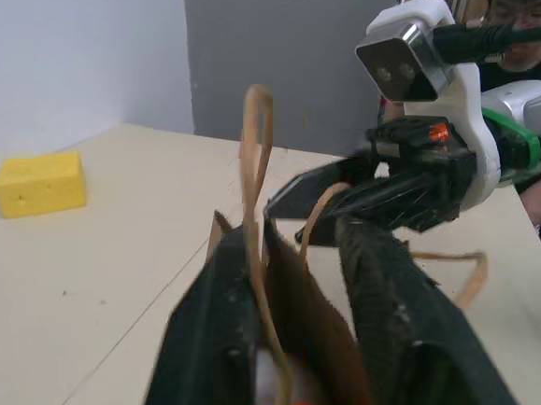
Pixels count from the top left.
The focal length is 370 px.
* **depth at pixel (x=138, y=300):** 0.356 m
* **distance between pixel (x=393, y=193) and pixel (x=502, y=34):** 0.080 m
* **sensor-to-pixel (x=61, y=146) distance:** 0.690 m
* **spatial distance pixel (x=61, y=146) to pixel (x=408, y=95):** 0.683 m
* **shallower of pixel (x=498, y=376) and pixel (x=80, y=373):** pixel (x=498, y=376)
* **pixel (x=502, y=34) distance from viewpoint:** 0.149 m
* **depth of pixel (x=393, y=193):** 0.185 m
